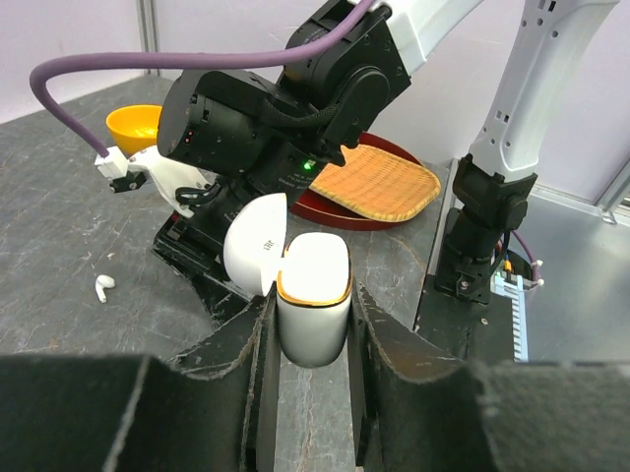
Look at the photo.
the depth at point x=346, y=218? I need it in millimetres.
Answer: 534 millimetres
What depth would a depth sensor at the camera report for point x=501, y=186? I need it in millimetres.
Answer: 431 millimetres
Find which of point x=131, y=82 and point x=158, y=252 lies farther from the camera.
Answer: Point x=131, y=82
